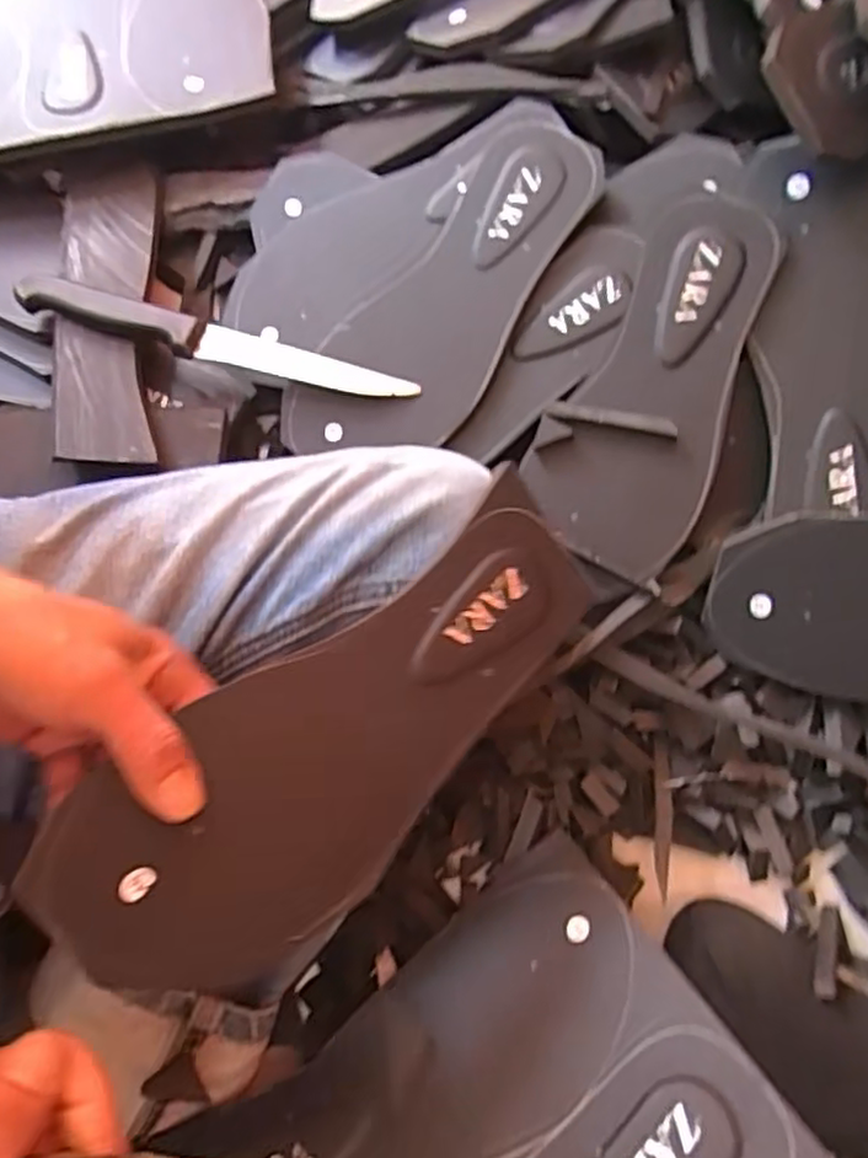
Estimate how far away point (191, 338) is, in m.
0.464
